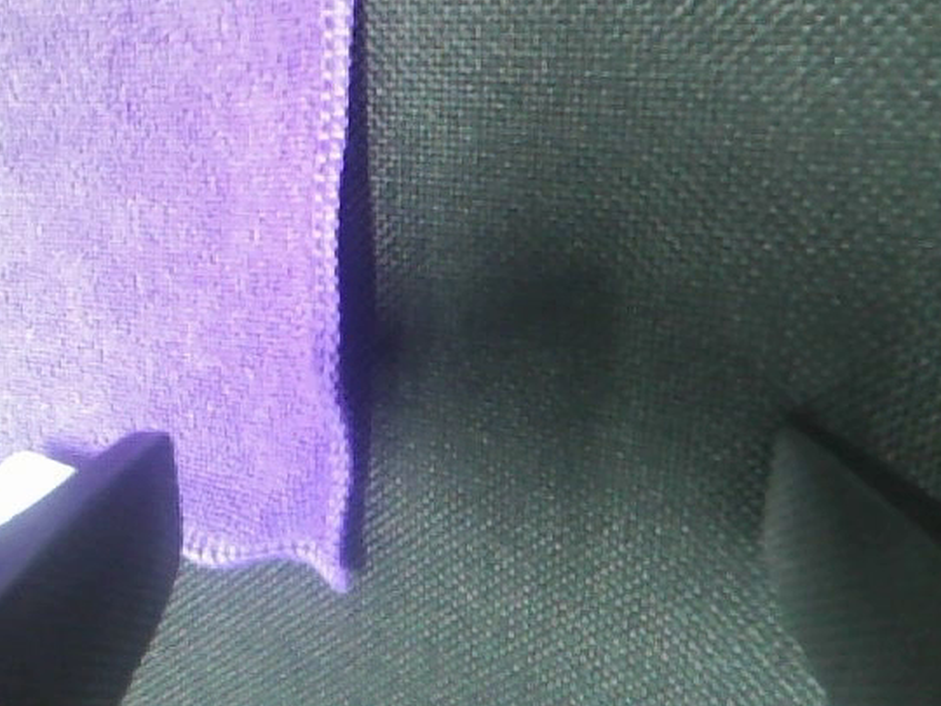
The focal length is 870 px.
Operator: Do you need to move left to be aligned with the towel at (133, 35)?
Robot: Yes.
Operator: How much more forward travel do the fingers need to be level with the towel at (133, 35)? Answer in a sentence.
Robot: Along the gripper's pointing direction, the towel at (133, 35) lies ahead of the fingertips by 0.040 meters.
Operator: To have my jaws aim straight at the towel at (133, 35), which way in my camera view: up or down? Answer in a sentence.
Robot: In my own camera frame, to point at the towel at (133, 35) I have to go up.
